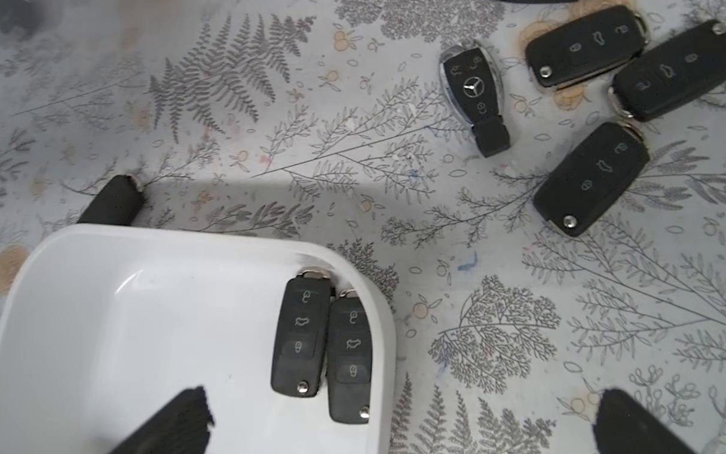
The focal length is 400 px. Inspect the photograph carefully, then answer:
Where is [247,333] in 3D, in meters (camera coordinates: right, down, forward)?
(-0.075, 0.064, 0.285)

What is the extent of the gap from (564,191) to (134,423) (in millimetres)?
317

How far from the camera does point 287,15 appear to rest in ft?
1.04

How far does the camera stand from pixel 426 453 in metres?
0.24

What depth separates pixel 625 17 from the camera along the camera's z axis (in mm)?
213

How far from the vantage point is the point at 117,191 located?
328 mm

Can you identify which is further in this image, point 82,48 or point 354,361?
point 82,48

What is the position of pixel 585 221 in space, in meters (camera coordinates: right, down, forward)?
(0.121, -0.003, 0.209)

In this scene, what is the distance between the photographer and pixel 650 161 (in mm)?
214

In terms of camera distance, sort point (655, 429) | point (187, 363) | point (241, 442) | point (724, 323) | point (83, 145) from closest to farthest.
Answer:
point (655, 429), point (724, 323), point (241, 442), point (187, 363), point (83, 145)

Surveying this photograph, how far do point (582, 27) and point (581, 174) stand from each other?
3.36 inches

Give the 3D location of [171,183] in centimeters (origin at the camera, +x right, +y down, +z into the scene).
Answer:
(-14.9, -3.4, 33.1)

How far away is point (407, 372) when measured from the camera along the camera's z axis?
9.76 inches

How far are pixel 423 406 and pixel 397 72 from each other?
0.20 meters

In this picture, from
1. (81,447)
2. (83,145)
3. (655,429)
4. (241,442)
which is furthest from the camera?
(83,145)

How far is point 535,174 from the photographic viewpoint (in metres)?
0.24

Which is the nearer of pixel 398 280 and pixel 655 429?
pixel 655 429

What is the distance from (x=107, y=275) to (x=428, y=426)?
0.843ft

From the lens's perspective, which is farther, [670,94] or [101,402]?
[101,402]

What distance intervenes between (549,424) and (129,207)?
1.045 ft

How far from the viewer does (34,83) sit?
407 mm

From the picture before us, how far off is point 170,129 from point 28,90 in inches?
7.20

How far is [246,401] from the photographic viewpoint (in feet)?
0.91
